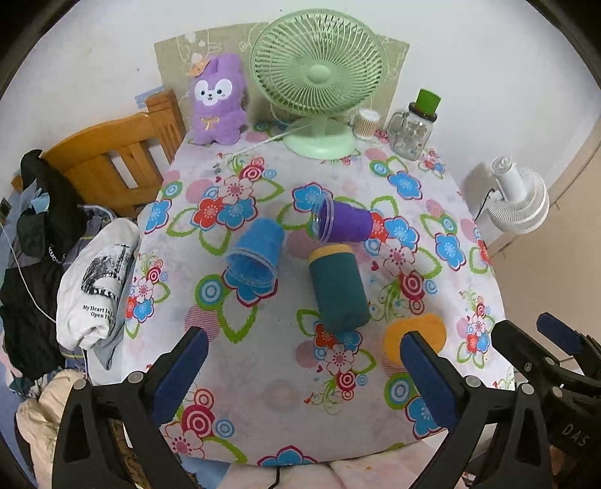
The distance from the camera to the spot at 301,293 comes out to 338 mm.
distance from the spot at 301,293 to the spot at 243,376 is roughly 146 mm
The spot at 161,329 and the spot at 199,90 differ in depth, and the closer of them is the spot at 161,329.
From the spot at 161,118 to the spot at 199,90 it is 144 mm.
